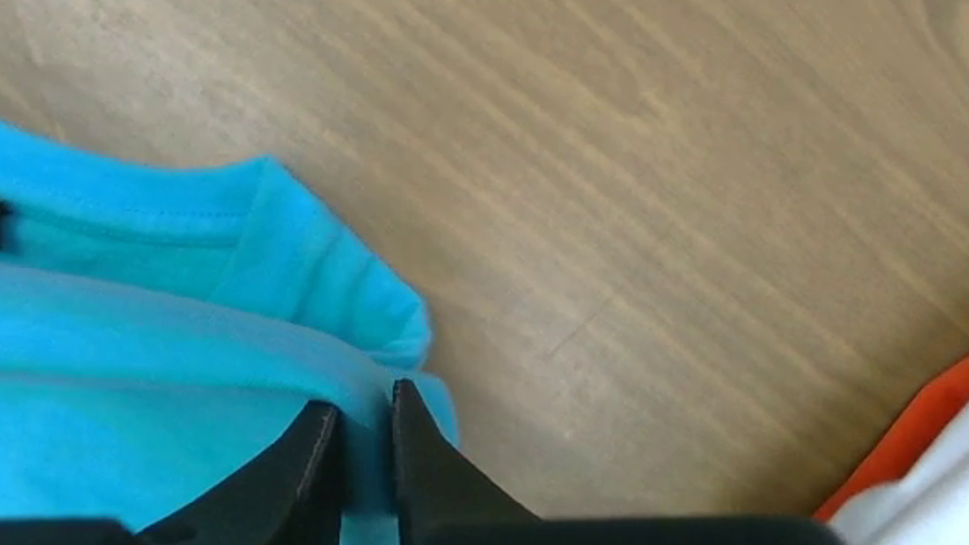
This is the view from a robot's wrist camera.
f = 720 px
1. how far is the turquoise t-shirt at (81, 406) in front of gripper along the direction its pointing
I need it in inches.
about 0.9 inches
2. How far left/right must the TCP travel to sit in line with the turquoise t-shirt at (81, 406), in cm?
8.0 centimeters to the left
